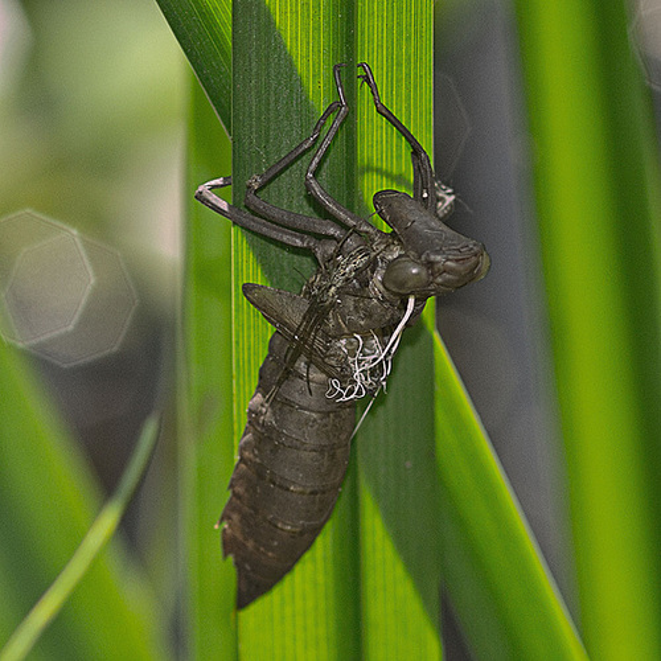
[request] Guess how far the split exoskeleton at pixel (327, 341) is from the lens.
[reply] I'd estimate 9.4 cm.
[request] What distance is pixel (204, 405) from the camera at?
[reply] Approximately 9.8 cm.
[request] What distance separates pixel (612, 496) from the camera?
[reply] Roughly 8.6 cm from the viewpoint.
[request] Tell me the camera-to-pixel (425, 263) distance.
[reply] I'd say 8.5 cm.
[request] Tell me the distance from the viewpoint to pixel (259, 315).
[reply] Depth: 9.1 cm.
